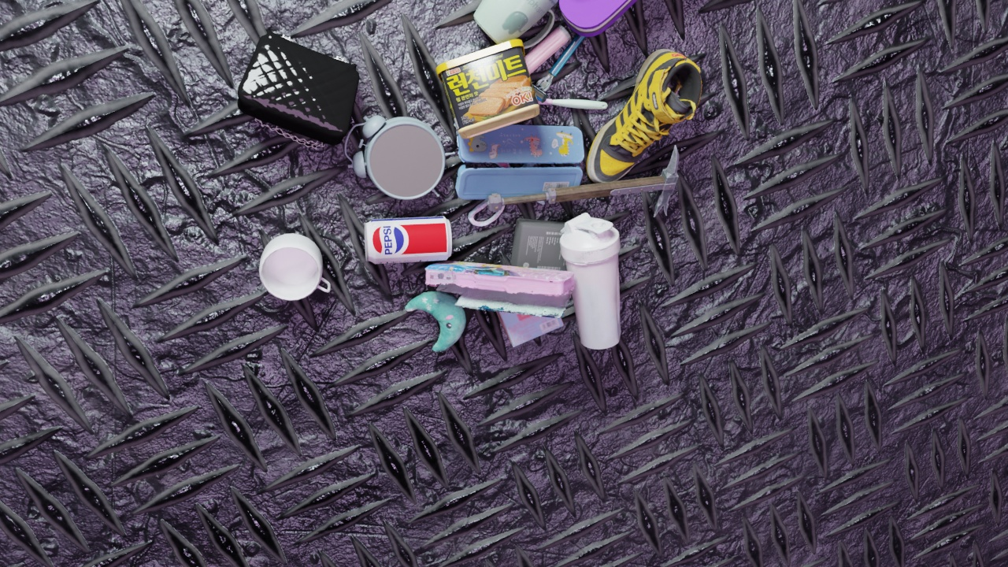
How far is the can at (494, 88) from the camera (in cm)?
105.8
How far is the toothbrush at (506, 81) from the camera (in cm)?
110.5
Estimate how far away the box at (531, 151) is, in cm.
113.7
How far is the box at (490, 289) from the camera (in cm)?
113.7
